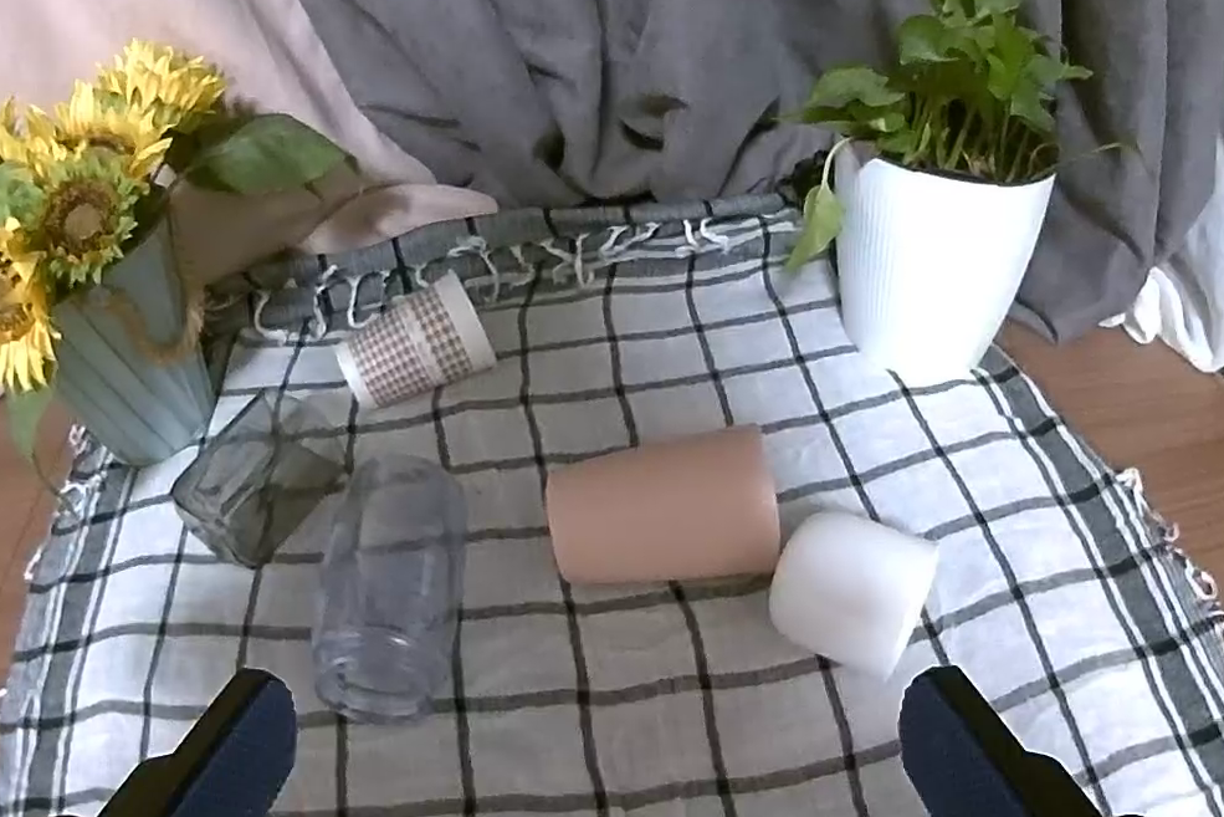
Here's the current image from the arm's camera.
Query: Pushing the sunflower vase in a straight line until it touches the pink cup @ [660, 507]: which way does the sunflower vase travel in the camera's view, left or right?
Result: Right.
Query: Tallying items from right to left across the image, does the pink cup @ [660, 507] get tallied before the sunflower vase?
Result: Yes.
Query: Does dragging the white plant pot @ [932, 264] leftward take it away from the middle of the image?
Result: No.
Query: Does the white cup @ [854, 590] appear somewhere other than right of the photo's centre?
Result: No.
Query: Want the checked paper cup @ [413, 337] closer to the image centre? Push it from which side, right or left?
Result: Left.
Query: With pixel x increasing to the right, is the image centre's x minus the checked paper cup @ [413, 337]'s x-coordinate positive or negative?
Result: Positive.
